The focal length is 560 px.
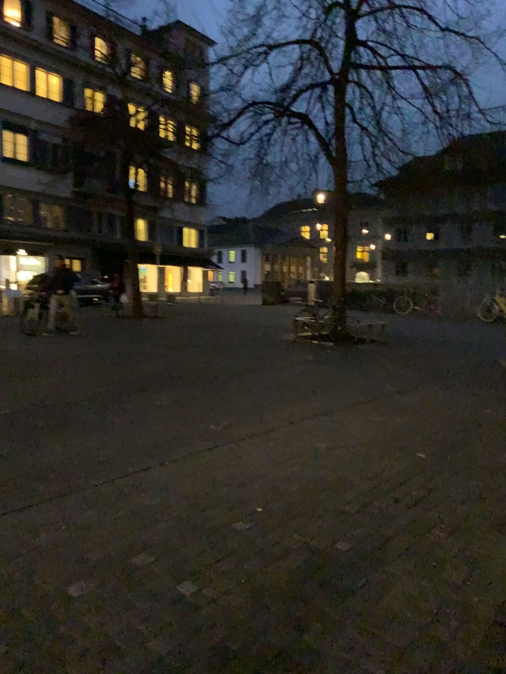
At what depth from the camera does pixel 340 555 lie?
106 inches

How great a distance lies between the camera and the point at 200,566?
8.34ft

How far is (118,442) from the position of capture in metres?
4.40

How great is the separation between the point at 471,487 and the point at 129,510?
220cm

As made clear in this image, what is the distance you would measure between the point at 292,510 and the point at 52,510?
1.34 metres

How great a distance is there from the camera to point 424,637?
209 cm

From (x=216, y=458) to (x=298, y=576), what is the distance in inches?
67.5

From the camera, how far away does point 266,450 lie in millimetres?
4367

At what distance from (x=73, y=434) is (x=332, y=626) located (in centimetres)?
300

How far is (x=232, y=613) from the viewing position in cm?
219

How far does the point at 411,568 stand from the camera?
2586mm

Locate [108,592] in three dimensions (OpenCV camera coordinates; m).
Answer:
(-0.59, 1.09, 2.31)

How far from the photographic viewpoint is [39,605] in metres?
2.20

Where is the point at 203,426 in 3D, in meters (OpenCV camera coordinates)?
(-0.44, 0.87, 5.00)

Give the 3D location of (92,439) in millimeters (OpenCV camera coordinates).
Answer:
(-1269, 875, 4434)

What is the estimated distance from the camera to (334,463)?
13.4 ft
